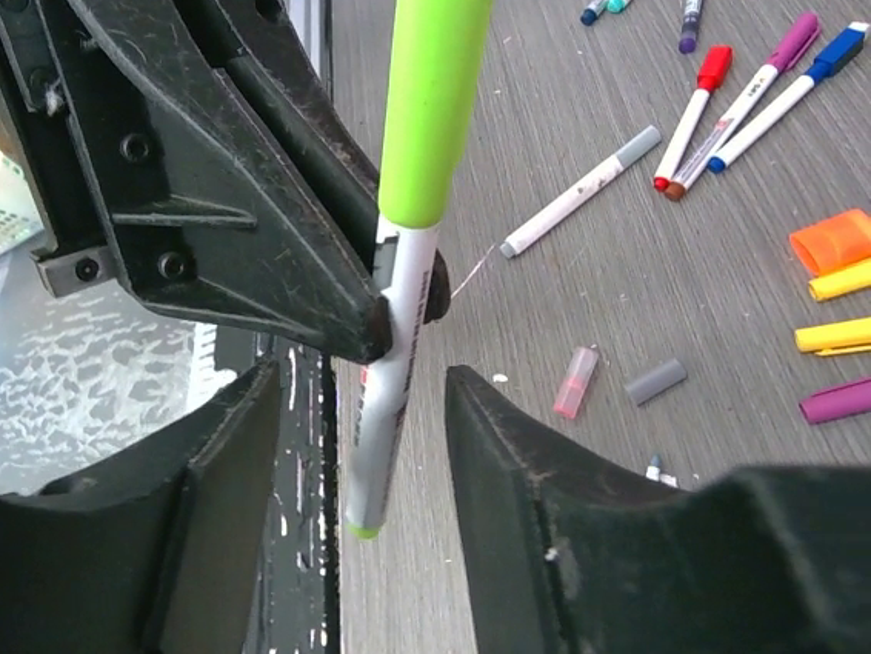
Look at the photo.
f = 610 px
**How far are the tips of the gripper jaws from the white pen at pixel 602,174 (m)? Just the number.**
0.296

**How far ahead along the tool axis is the red pen cap at pixel 719,59 from the TCP (m)? Just the number.**
0.276

**Which direction, left or right, aligns the end effector with the red pen cap at pixel 719,59?**
right

**I need the distance between the fingertips and the orange cap at pixel 834,242. Measure in m. Just the number.**
0.278

